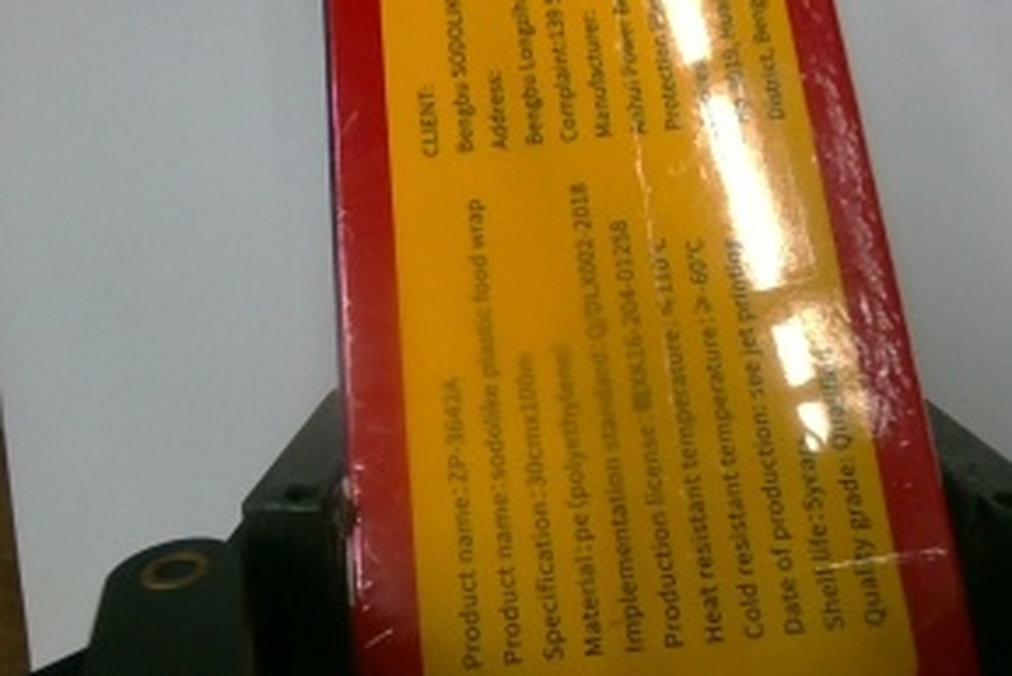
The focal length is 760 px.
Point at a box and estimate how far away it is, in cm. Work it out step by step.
Pixel: (663, 632)
Opposite edges: (348, 407), (915, 383)
Apparent size = √((915 − 348)² + (407 − 383)²) = 568 px
True size ≈ 5.2 cm
Depth = focal length × true size / apparent size = 760 × 5.2 / 568 = 7.0 cm
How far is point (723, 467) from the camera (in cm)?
6.7
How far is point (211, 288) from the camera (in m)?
0.137
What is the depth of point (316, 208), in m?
0.138
